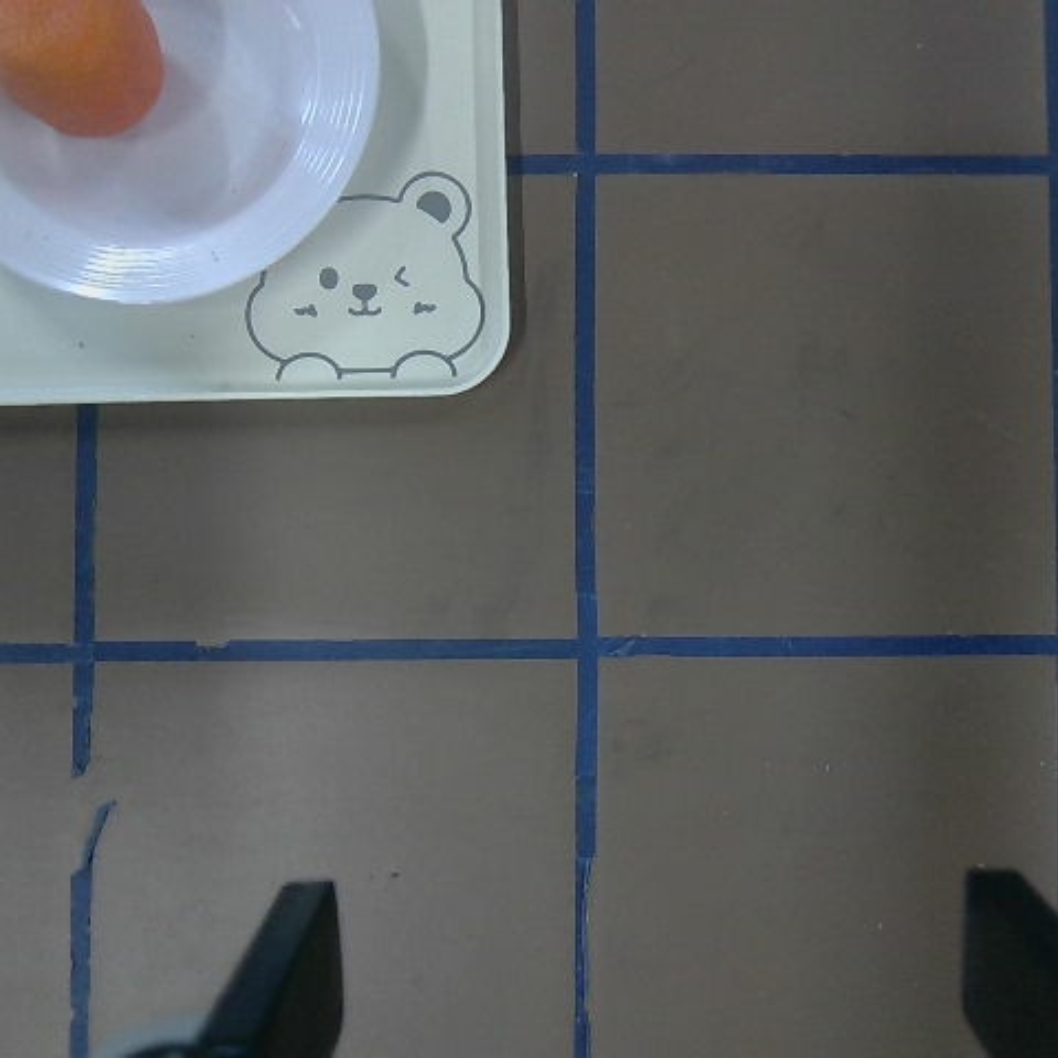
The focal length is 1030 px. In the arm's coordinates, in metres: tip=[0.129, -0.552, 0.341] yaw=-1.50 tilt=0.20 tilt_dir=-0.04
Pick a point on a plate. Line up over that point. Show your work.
Plate: at (270, 166)
Going straight down, the gripper lands at: (583, 705)
Gap right in the picture ~ -0.149 m
Gap up in the picture ~ 0.266 m
Picture right, in the arm's axes = (cos(yaw), sin(yaw)) = (cos(-1.50), sin(-1.50)) = (0.071, -0.997)
Picture up, in the arm's axes = (-sin(yaw), cos(yaw)) = (0.997, 0.071)
Move = gap right * picture right + gap up * picture up = -0.149 * (0.071, -0.997) + 0.266 * (0.997, 0.071) = (0.255, 0.167) m
New position = tip + move = (0.129, -0.552) + (0.255, 0.167) = (0.384, -0.385) m
Length of the move = sqrt(0.255**2 + 0.167**2) = 0.305 m
Lined up before the move (within 0.02 m)? 0.305 >= 0.02, so no
